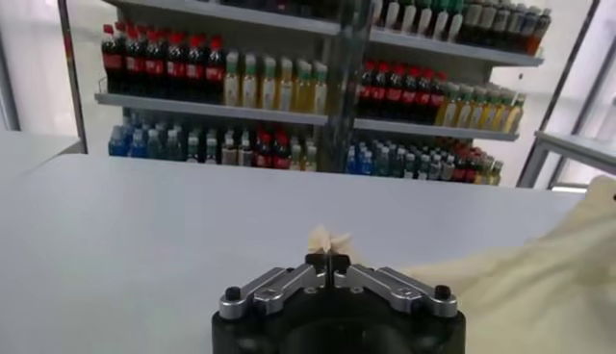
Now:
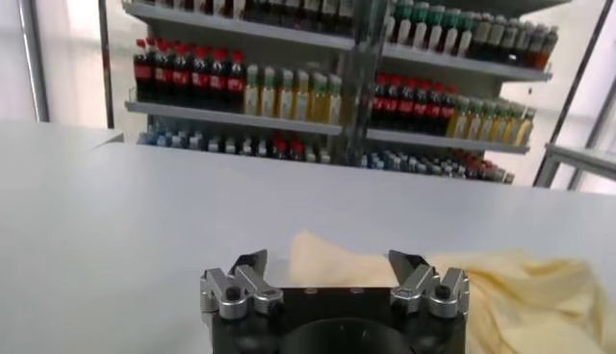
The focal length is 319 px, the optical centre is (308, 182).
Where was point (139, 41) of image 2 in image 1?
[106, 27]
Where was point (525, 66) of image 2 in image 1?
[516, 51]
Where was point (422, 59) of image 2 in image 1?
[410, 44]
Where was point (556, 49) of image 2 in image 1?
[548, 33]
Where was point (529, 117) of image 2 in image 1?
[519, 104]
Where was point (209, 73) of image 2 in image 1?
[185, 62]
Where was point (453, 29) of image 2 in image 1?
[444, 12]
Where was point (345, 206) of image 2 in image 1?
[325, 227]
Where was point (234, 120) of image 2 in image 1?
[214, 112]
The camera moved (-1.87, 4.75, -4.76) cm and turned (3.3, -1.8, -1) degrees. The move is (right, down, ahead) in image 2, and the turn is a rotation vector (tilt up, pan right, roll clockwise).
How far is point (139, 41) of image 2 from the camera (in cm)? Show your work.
In image 1: (106, 27)
Lens distortion: small
Without the rotation = (106, 27) rotated by (-3.3, 1.8, 1) degrees = (127, 49)
Parallax in x = 127 - 139 = -12 px
Pixels from centre = 127 - 308 = -181 px
Depth = (focal length * move right - pixels from centre * move ahead) / parallax = (319 * (-1.87) - (-181) * (-4.76)) / (-12) = (-596.53 - 861.56) / (-12) = -1458.09 / (-12) = 121.5 cm
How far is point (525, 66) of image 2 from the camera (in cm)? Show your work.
In image 1: (516, 51)
Lens distortion: small
Without the rotation = (516, 51) rotated by (-3.3, 1.8, 1) degrees = (528, 73)
Parallax in y = 73 - 66 = 7 px, too small to triangulate
Estimated depth ≈ 149.4 cm
